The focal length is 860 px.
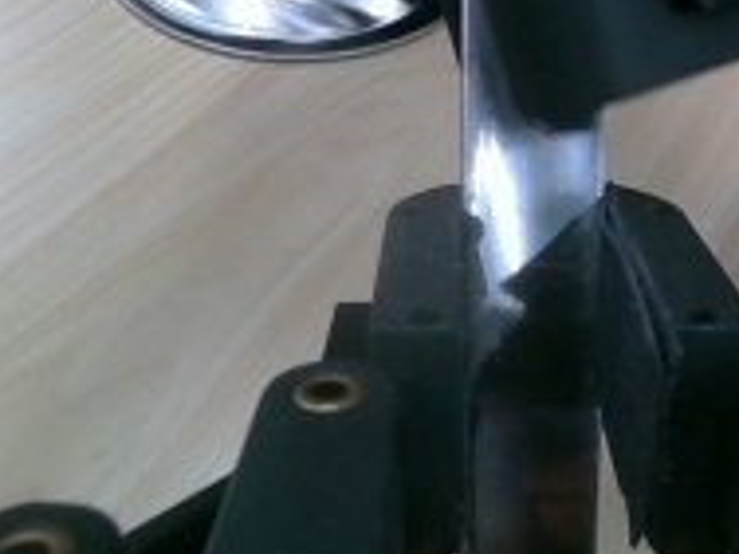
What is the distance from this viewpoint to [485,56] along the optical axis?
0.084 metres

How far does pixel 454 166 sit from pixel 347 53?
0.059 metres

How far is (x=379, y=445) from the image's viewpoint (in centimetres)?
6.5

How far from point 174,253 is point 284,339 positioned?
42 mm

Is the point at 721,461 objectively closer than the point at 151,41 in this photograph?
Yes

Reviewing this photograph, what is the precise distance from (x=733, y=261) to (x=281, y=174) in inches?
5.40

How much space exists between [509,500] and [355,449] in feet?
0.106

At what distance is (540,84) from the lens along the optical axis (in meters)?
0.078

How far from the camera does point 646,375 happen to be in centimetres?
7.6

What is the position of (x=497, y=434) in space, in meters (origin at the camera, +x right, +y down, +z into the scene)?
(0.014, 0.017, 0.091)

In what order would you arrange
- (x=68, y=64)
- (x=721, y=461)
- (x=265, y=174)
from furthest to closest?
(x=68, y=64)
(x=265, y=174)
(x=721, y=461)

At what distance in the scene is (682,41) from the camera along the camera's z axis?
91 millimetres

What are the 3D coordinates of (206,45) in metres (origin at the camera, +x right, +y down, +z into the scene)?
(-0.054, -0.078, 0.286)

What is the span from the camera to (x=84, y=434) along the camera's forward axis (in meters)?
0.214

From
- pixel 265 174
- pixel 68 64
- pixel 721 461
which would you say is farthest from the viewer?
pixel 68 64

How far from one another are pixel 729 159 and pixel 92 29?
0.711 ft

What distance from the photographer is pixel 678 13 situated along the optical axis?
8.8 cm

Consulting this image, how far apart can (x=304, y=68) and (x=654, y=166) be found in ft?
0.391

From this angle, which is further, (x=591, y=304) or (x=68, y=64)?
(x=68, y=64)

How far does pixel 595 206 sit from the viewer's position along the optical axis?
0.087 meters

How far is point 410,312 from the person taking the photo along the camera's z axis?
7.7 cm

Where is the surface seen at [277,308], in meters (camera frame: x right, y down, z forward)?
(-0.024, 0.008, 0.233)

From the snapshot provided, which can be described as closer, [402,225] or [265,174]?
[402,225]
